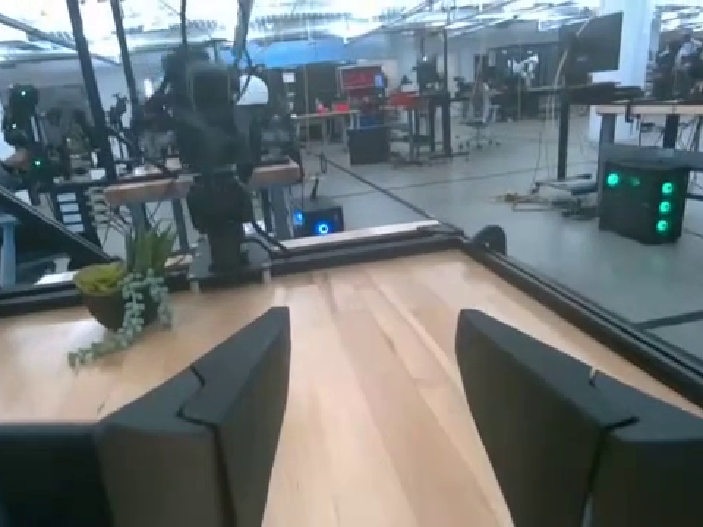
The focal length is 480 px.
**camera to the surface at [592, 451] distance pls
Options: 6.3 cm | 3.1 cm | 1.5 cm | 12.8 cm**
6.3 cm

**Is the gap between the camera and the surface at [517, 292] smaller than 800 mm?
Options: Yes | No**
Yes

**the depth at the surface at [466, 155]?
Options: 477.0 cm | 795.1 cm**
477.0 cm

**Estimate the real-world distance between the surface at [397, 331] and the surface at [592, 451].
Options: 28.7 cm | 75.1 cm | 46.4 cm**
46.4 cm

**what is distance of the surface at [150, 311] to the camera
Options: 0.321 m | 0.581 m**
0.581 m

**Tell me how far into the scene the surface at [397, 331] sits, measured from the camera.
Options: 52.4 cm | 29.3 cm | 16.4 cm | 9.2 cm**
52.4 cm

